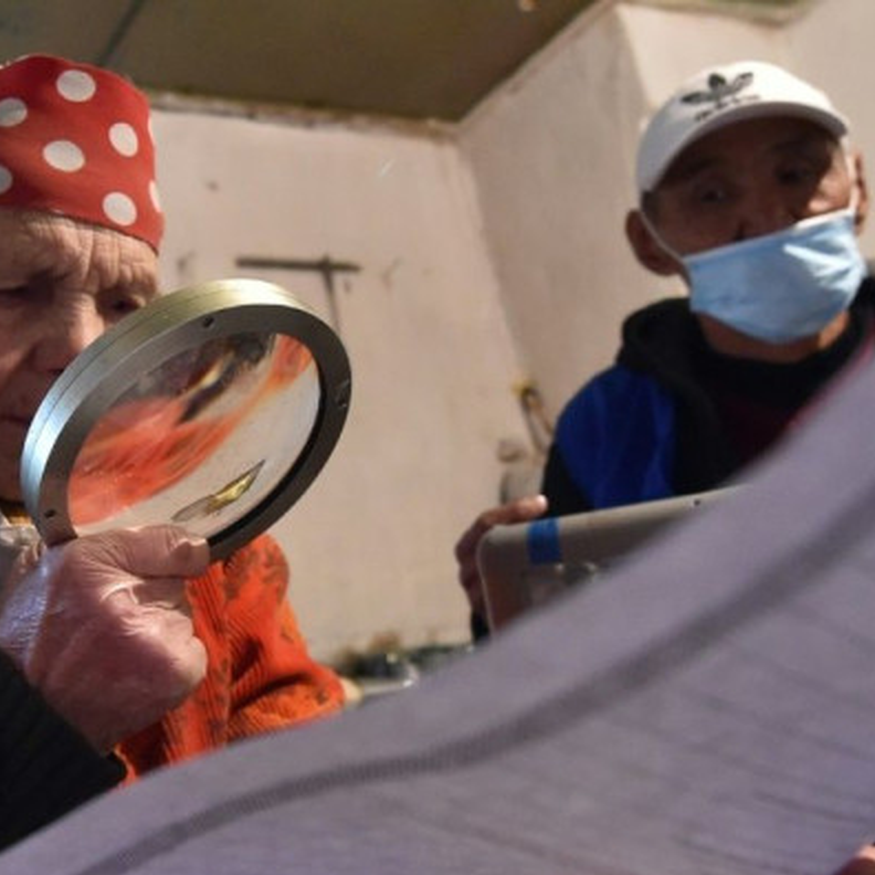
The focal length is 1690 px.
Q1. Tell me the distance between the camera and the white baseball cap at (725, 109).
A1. 1.43 metres

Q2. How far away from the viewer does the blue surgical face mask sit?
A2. 1.40 metres

